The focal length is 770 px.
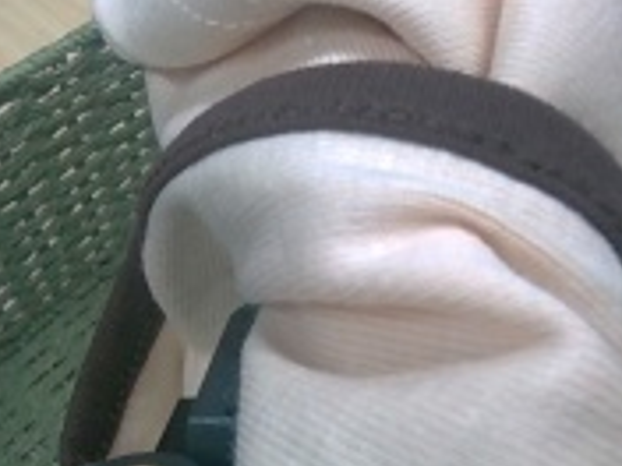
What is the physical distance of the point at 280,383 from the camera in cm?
7.1

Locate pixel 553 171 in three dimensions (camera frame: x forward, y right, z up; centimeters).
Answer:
(7.1, 2.3, 0.6)

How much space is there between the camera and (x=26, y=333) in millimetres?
327

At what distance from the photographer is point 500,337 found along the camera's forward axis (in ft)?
0.209

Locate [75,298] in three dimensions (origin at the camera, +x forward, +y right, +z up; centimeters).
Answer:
(34.1, -10.2, -2.9)

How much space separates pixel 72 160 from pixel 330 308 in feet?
0.812

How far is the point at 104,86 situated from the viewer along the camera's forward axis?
0.961 ft

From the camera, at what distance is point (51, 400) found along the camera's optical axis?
12.25 inches

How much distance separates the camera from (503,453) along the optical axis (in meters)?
0.058

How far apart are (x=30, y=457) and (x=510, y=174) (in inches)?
10.86

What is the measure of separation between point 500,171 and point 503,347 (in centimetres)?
1.7

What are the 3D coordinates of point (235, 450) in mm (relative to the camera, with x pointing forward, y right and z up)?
(72, -7, -21)

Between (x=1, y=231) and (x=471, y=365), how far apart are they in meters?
0.257

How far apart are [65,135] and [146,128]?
4.2 centimetres

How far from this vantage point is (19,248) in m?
0.299

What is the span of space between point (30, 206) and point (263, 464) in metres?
0.248

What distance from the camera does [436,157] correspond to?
0.071 metres

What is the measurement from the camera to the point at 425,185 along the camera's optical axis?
2.74 inches
